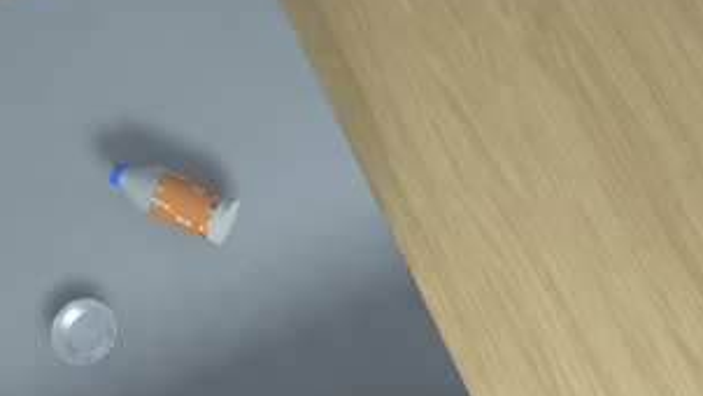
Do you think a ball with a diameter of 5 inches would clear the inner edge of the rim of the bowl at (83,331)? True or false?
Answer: false
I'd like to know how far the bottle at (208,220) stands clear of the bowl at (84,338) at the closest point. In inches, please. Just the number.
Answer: 5
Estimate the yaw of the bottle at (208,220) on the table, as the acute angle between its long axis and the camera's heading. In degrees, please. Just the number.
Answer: 68
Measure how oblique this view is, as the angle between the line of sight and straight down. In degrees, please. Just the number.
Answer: 14
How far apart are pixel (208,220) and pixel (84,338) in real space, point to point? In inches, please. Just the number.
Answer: 9
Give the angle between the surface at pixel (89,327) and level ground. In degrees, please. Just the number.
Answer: 1
